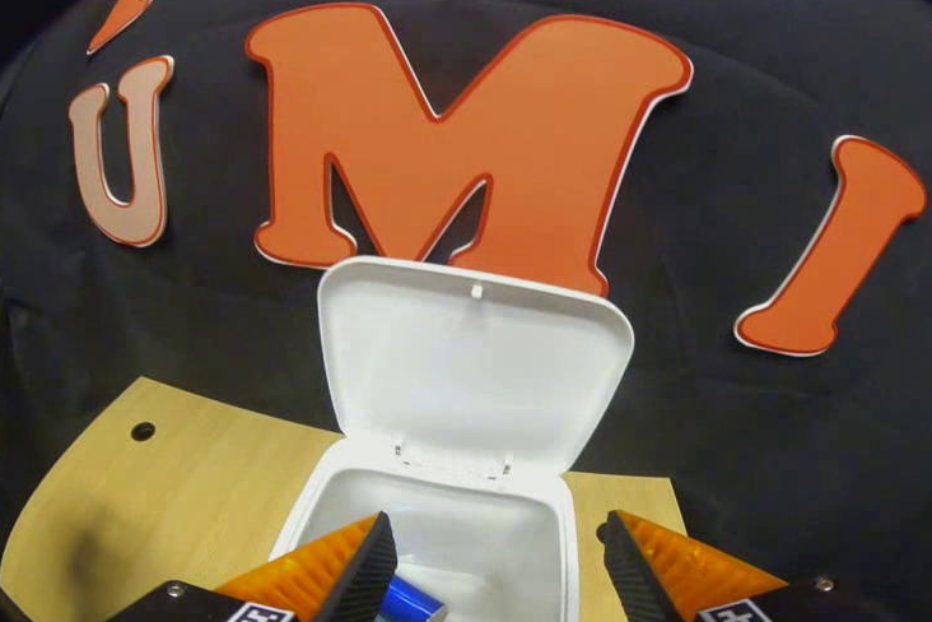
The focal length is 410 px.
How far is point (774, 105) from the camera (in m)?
0.210
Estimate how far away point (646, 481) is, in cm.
59.1
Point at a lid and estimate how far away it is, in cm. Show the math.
Pixel: (473, 358)
Edges: (322, 343), (613, 393)
Apparent size = sqrt((613 - 322)**2 + (393 - 343)**2) = 295 px
Physical size ~ 19.1 cm
Distance = focal length * physical size / apparent size = 410 * 19.1 / 295 = 26.5 cm
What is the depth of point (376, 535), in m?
0.122
